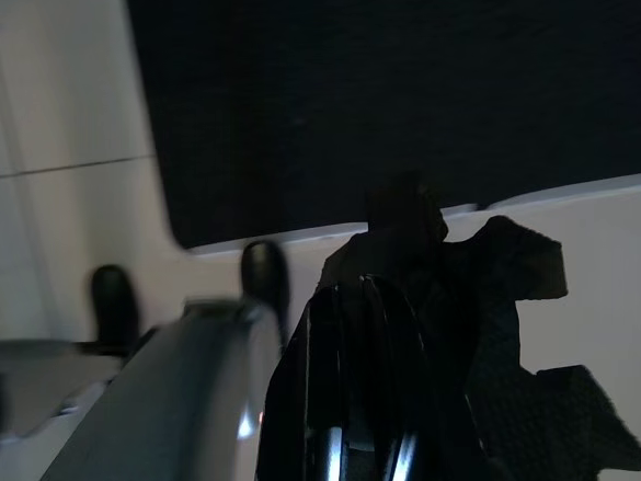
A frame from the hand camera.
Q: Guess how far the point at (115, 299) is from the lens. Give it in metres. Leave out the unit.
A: 0.595
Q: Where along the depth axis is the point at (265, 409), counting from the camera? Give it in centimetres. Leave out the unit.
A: 7.2
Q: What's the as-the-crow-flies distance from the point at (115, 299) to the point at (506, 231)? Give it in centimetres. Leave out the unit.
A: 57.2
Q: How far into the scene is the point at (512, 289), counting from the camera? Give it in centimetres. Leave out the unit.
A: 12.5
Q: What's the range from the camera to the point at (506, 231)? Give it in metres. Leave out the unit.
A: 0.139
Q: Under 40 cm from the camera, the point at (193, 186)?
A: No
